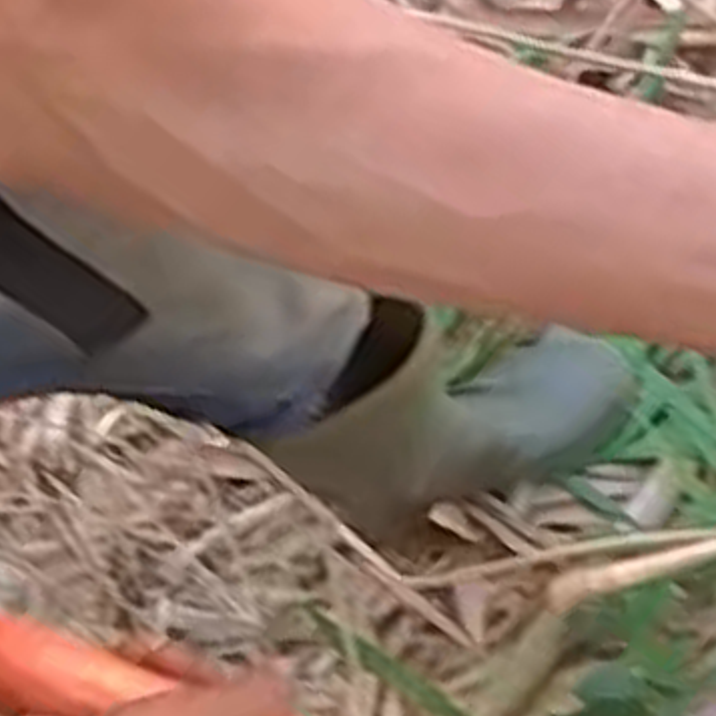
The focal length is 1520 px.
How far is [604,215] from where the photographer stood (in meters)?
0.352

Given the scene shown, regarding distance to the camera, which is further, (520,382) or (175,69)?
(520,382)

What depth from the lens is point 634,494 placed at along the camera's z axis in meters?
1.183

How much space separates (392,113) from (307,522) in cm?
86.8

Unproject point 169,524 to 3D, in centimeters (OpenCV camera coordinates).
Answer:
(-14.6, 12.9, 118.6)

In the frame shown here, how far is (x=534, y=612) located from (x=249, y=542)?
0.225m

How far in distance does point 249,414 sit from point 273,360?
0.335 feet

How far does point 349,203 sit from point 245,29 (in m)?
0.045

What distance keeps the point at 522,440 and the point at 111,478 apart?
0.323m

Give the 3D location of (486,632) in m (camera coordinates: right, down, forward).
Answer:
(0.097, 0.208, 1.145)

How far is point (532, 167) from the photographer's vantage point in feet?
1.134

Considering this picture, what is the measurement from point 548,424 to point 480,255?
0.808 meters

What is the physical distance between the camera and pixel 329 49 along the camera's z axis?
0.338 meters

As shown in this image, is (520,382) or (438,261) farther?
(520,382)

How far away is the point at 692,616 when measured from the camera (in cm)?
110.9

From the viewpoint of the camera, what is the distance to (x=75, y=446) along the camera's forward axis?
3.918 ft

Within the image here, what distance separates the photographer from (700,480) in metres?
1.108

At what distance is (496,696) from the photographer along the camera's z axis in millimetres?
1127

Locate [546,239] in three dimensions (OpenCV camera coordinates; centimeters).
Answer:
(4.4, -2.8, 35.3)

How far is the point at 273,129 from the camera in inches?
13.38

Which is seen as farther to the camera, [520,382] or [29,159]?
[520,382]
